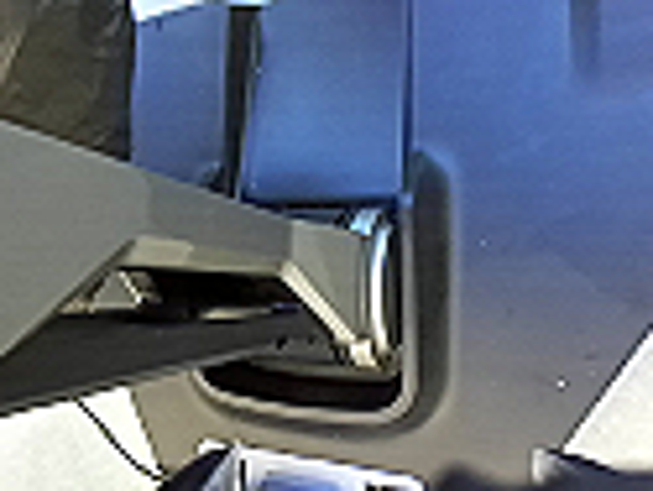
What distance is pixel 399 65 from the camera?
0.42 meters

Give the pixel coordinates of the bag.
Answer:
[7, 65]

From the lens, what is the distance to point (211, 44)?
49.3 centimetres

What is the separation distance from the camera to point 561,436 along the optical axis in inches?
13.96

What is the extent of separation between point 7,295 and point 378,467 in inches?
13.78

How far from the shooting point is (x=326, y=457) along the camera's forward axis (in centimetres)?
42.3

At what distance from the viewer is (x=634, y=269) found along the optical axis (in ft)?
1.13

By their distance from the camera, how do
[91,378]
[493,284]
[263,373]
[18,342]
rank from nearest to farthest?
[18,342] → [91,378] → [493,284] → [263,373]

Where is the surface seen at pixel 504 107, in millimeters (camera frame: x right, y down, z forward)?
(142, -111, 379)

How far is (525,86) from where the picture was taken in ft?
1.24

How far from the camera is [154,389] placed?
508 millimetres

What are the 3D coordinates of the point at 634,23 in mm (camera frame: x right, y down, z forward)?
(229, -166, 354)

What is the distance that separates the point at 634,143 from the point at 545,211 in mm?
77

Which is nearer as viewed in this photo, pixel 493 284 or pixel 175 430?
pixel 493 284

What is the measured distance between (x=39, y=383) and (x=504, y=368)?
32.2cm

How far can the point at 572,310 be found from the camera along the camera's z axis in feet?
1.17

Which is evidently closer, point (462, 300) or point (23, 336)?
point (23, 336)

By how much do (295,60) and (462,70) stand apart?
170 mm
